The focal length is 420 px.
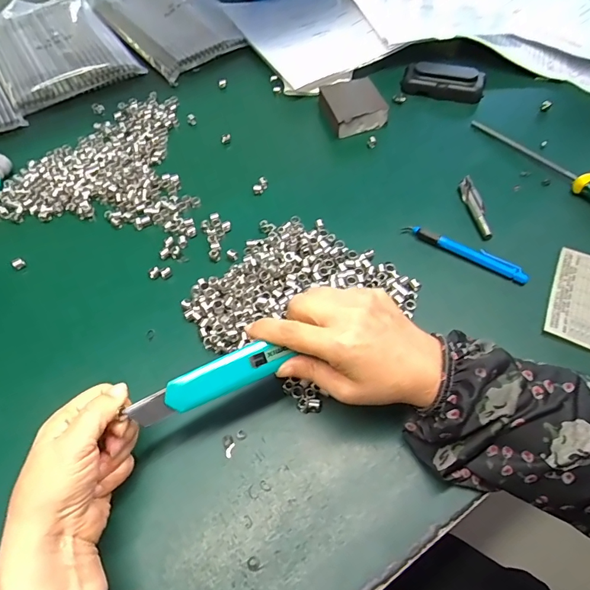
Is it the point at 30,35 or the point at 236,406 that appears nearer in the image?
the point at 236,406

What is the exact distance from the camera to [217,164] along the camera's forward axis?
0.52 meters

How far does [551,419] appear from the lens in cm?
27.6

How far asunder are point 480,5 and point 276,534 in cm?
101.0

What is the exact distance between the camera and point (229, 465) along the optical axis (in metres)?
0.32

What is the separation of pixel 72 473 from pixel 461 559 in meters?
0.52

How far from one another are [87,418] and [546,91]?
2.258ft

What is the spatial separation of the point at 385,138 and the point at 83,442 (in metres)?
0.46

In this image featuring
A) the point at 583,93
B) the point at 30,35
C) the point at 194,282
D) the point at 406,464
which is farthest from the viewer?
the point at 30,35

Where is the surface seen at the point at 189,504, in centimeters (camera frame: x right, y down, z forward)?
(-7.7, 15.4, 30.6)

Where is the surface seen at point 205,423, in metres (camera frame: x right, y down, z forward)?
(-0.073, 0.105, 0.340)

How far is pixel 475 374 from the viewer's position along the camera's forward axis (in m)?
0.28

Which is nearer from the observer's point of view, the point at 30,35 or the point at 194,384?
the point at 194,384

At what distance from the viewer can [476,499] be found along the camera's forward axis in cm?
30.2

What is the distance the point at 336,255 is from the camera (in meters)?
0.41

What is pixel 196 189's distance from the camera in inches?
19.18

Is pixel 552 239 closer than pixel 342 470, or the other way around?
pixel 342 470

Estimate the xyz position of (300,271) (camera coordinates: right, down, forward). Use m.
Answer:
(0.006, -0.023, 0.408)

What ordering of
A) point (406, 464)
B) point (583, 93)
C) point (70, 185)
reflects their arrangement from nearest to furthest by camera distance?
point (406, 464) → point (70, 185) → point (583, 93)

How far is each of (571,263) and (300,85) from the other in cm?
39.8

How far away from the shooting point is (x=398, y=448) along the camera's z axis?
1.060 feet

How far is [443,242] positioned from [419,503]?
0.24m

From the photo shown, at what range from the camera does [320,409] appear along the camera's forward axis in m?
0.34
